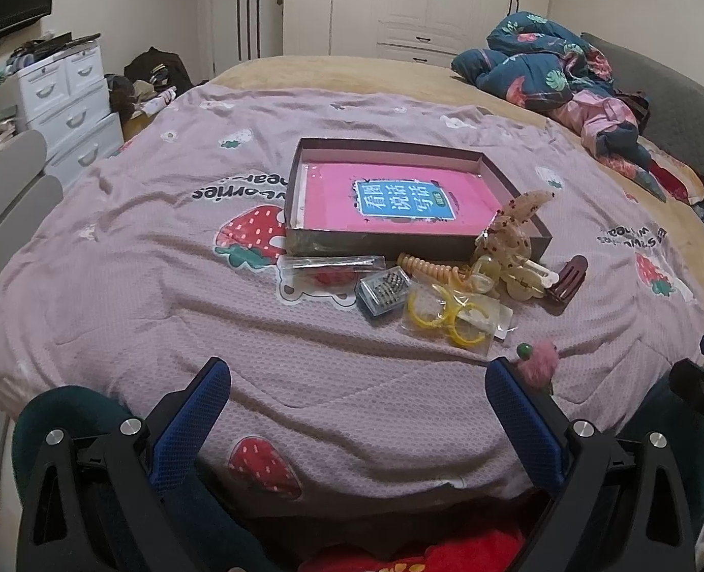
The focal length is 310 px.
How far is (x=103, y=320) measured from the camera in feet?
0.74

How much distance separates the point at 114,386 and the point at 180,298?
0.10 m

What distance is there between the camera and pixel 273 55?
2.52 m

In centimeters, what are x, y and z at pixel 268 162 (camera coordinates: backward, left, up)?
(-42.0, 12.3, 17.8)

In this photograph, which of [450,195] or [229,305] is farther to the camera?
[450,195]

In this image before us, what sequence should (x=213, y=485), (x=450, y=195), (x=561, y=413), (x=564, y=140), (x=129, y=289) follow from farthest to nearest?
(x=564, y=140)
(x=450, y=195)
(x=129, y=289)
(x=213, y=485)
(x=561, y=413)

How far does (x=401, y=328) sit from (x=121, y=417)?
0.789 feet

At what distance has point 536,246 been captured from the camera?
31.8 cm

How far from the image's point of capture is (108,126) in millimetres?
1007

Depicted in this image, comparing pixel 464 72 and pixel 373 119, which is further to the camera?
pixel 464 72

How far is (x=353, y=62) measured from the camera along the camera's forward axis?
1250 millimetres

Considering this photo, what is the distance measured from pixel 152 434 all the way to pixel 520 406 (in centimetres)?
10.8

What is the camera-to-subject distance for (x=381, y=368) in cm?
23.5

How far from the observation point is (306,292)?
0.905 feet

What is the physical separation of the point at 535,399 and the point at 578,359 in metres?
0.23

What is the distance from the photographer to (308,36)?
1.99 metres

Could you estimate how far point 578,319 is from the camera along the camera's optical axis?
27.4cm

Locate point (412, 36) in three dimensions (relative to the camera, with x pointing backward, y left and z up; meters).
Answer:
(-2.009, -0.517, 2.127)

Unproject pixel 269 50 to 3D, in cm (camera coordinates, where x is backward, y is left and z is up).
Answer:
(-247.8, 86.4, 242.7)

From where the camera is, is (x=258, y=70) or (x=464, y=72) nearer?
(x=258, y=70)

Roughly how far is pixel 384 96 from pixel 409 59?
2.16m

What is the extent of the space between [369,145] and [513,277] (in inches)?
11.53

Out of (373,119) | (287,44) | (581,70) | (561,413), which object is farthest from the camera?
(287,44)
